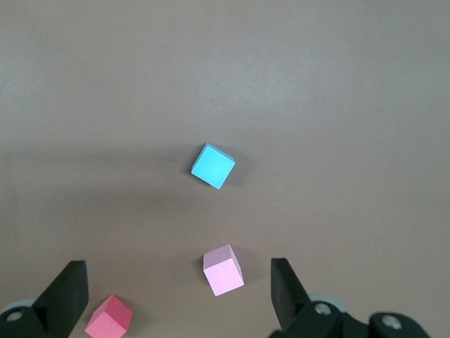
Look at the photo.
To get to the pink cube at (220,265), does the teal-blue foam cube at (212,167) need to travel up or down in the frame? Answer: Down.
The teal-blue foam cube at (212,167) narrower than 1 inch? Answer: No.
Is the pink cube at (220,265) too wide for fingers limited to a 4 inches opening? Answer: No.
